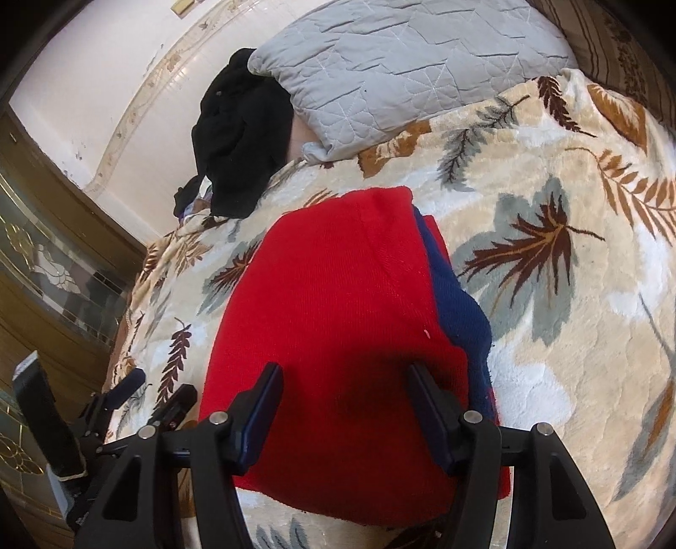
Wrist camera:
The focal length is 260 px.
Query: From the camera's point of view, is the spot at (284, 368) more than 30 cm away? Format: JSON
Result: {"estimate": false}
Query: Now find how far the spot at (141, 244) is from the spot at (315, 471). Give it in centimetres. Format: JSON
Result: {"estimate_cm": 144.9}
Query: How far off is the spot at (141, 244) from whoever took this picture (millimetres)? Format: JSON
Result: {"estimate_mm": 1042}
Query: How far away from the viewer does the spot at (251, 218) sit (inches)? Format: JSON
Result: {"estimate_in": 17.7}
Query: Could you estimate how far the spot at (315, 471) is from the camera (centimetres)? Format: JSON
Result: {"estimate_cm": 10.8}
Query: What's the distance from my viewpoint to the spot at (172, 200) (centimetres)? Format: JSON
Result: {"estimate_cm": 94.5}
